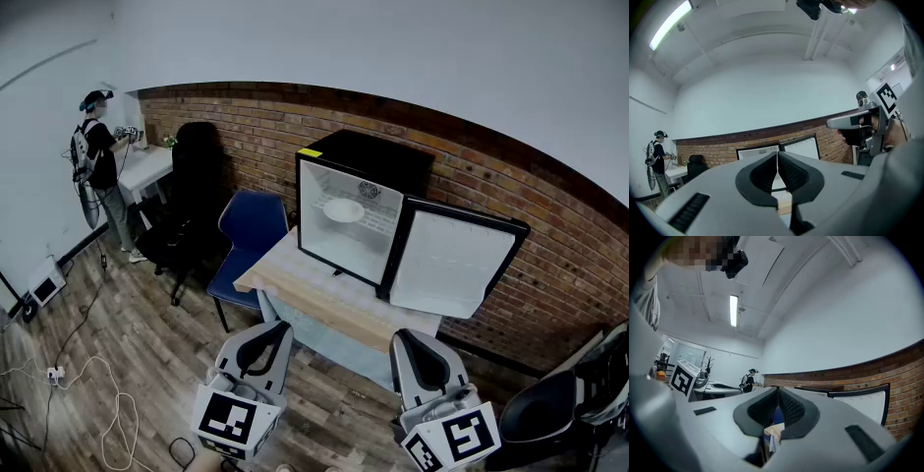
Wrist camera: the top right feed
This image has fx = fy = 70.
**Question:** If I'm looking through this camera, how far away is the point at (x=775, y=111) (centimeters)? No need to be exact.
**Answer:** 97 centimeters

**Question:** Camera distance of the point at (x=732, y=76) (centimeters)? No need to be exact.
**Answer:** 110 centimeters

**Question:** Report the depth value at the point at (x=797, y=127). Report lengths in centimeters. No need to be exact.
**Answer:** 106 centimeters

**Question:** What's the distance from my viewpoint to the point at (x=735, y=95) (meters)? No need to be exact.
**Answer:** 1.01 meters

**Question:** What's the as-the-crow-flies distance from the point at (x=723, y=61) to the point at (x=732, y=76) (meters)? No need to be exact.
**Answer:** 0.69 meters

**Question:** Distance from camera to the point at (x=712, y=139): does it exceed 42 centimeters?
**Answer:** yes

